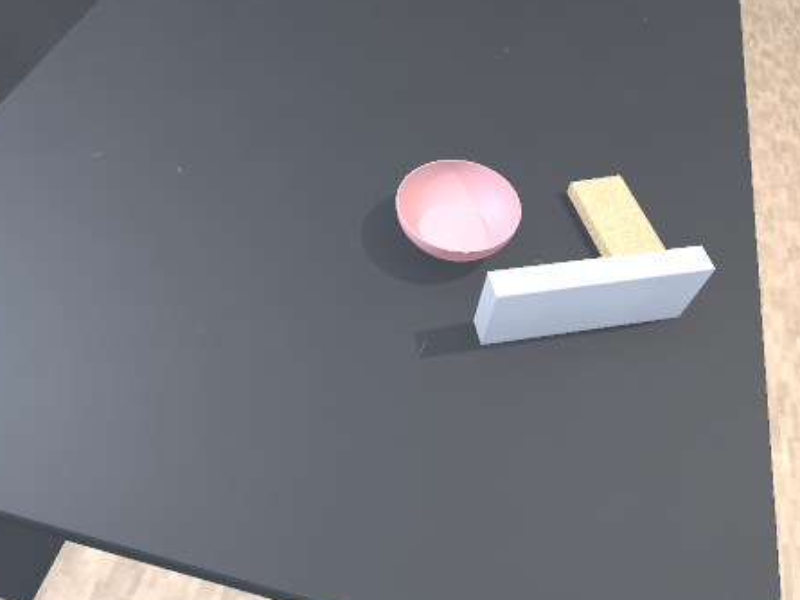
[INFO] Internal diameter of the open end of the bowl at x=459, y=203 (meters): 0.10
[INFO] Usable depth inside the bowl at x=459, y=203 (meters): 0.03
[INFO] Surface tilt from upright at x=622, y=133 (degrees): 90
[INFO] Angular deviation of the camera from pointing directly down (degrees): 36
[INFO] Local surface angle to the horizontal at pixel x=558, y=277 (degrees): 1
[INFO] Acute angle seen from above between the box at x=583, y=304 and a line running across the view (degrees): 12
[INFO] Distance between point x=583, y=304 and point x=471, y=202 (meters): 0.15
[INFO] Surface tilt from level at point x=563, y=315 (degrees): 90
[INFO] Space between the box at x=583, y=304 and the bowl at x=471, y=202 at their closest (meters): 0.04
